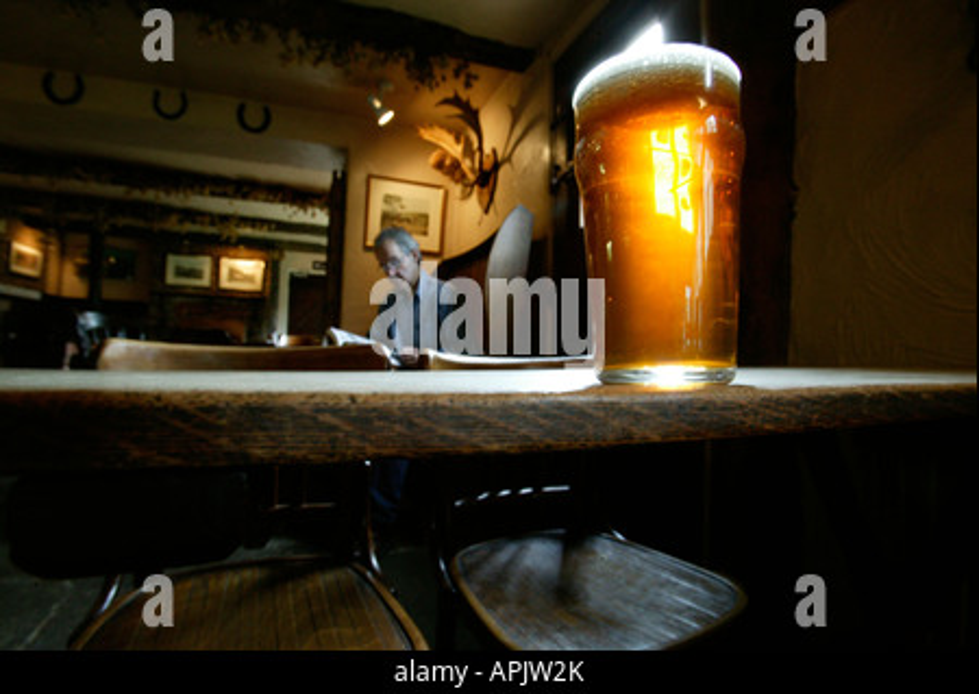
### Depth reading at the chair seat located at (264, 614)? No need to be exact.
69 cm

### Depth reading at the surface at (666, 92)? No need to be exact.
51 cm

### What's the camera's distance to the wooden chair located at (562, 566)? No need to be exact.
83 cm

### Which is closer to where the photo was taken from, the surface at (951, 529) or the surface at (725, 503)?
The surface at (951, 529)

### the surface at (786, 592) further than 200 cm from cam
No

